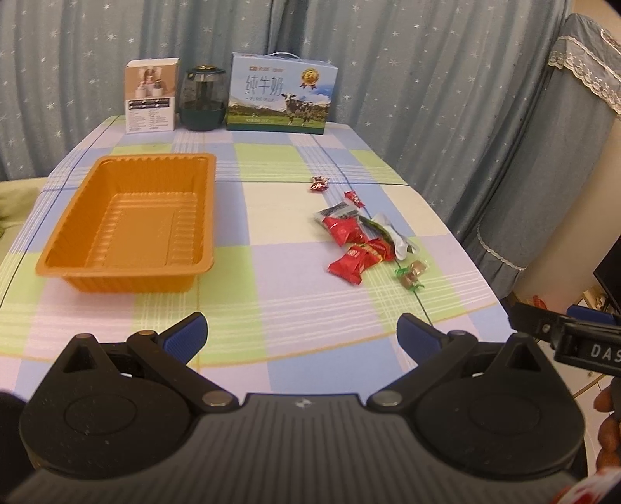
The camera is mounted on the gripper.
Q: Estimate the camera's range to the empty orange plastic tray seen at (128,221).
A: 39.0 centimetres
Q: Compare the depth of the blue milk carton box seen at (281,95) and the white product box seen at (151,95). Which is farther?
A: the blue milk carton box
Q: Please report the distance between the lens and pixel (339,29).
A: 74.6 centimetres
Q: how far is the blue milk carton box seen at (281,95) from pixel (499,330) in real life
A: 70.8 centimetres
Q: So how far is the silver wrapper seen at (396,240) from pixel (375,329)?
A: 16.0 centimetres
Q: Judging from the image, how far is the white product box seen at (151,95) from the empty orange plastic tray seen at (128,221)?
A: 39.5 centimetres
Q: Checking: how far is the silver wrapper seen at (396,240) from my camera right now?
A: 43.8 centimetres
